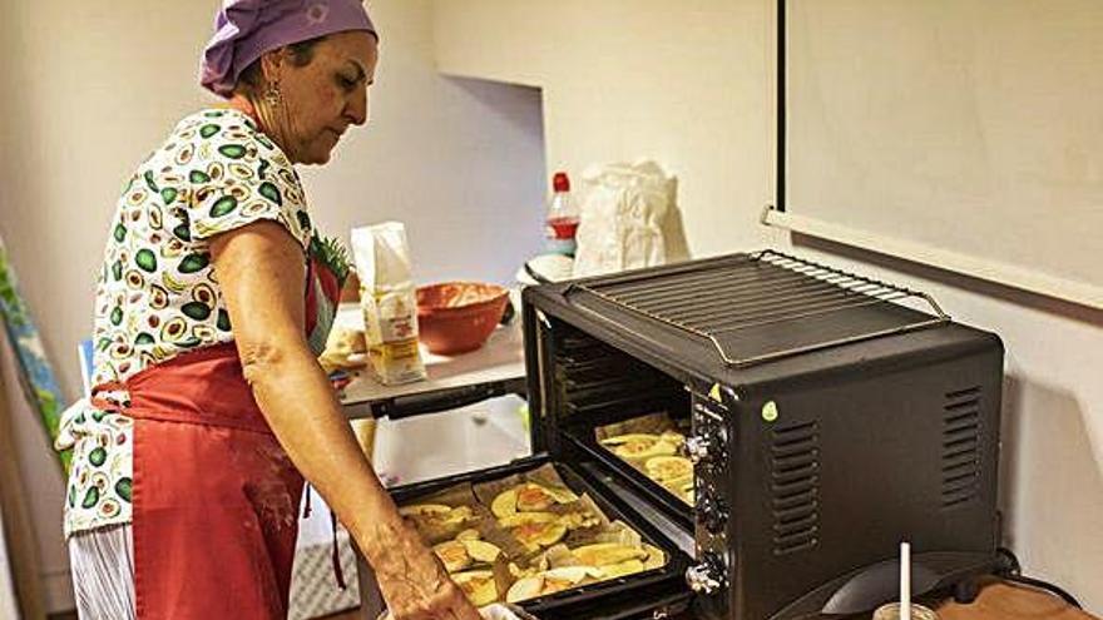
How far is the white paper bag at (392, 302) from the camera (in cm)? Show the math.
Edge pixels: (377, 223), (400, 384)
Real size ≈ 25.5 cm
Apparent size = √((400 - 377)² + (384 - 223)²) = 163 px
Focal length ≈ 1150 px
Depth = focal length × real size / apparent size = 1150 × 25.5 / 163 = 179.9 cm
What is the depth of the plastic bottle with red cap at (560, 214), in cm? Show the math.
Edge pixels: (567, 173), (558, 254)
Real size ≈ 15.6 cm
Apparent size = √((567 - 558)² + (254 - 173)²) = 81 px
Depth = focal length × real size / apparent size = 1150 × 15.6 / 81 = 221.5 cm
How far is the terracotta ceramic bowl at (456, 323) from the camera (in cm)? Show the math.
Edge pixels: (416, 303), (508, 303)
Real size ≈ 16.3 cm
Apparent size = 508 - 416 = 92 px
Depth = focal length × real size / apparent size = 1150 × 16.3 / 92 = 203.8 cm
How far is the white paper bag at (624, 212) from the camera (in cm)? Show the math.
Edge pixels: (575, 252), (690, 252)
Real size ≈ 18.7 cm
Apparent size = 690 - 575 = 115 px
Depth = focal length × real size / apparent size = 1150 × 18.7 / 115 = 187.0 cm
